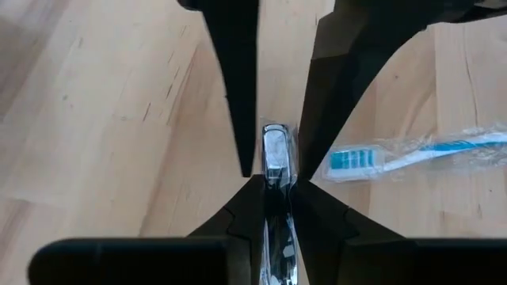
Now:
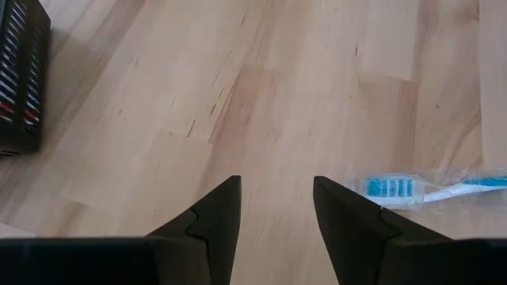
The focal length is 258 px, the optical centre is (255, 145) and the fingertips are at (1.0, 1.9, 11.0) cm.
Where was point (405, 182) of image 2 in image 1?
[367, 152]
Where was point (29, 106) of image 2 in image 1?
out of view
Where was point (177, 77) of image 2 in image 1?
[128, 57]
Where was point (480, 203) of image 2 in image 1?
[435, 168]
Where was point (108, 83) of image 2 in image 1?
[48, 67]
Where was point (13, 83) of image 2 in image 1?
out of view
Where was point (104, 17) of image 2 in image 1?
out of view
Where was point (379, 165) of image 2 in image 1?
[342, 138]
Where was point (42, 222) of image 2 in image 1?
out of view
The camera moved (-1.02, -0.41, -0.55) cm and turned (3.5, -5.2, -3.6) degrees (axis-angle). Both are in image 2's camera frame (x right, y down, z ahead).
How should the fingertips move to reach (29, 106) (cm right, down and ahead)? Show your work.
Match in image 1: out of view, so can't triangulate
Estimated depth ≈ 17.9 cm
Right of the camera ≈ -15.9 cm
Down from the camera ≈ -2.7 cm
From the fingertips = (right, down, depth) - fingertips = (-15.9, -2.7, 17.9) - (1.0, 1.9, 11.0) = (-16.9, -4.6, 6.9) cm
Between the fingers? no
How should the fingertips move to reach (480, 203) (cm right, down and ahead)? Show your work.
Match in image 1: (435, 168)
Lens distortion: small
Corrected for the turn = (435, 168) rotated by (-3.5, 5.2, 3.6) degrees = (472, 199)
Shift in x = 472 - 480 = -8 px, too small to triangulate
Estimated depth ≈ 16.7 cm
Right of the camera ≈ 14.8 cm
Down from the camera ≈ 3.9 cm
From the fingertips = (right, down, depth) - fingertips = (14.8, 3.9, 16.7) - (1.0, 1.9, 11.0) = (13.8, 2.0, 5.7) cm
Between the fingers? no
